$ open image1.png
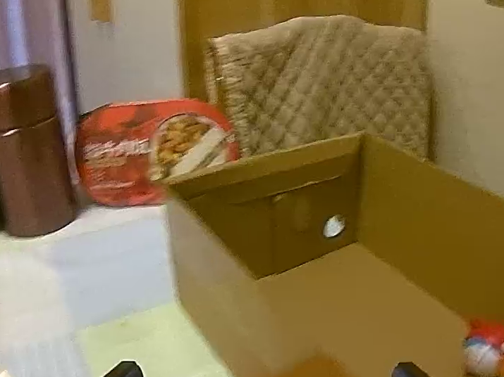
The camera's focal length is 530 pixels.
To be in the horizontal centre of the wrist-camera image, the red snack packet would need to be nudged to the right.
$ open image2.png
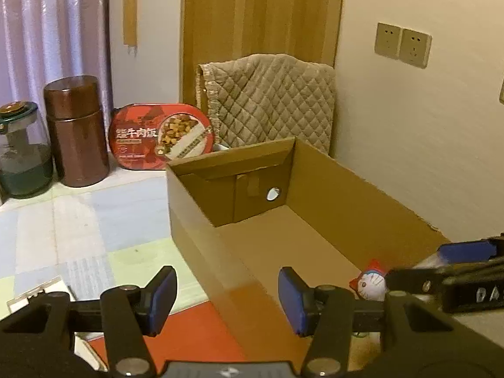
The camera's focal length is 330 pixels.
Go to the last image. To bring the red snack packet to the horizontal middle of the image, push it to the right.
